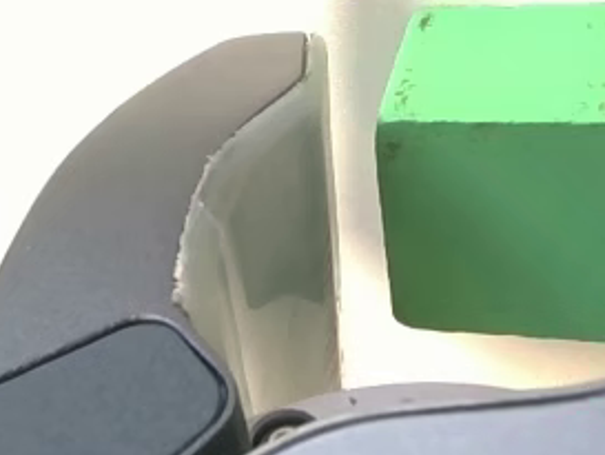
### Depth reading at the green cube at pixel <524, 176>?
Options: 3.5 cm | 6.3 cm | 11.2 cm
11.2 cm

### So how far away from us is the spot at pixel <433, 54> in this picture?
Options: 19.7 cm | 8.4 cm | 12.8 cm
12.8 cm

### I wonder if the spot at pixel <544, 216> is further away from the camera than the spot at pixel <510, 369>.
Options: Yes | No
No

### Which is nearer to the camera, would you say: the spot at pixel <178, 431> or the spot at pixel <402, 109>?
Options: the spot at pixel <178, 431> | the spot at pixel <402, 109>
the spot at pixel <178, 431>

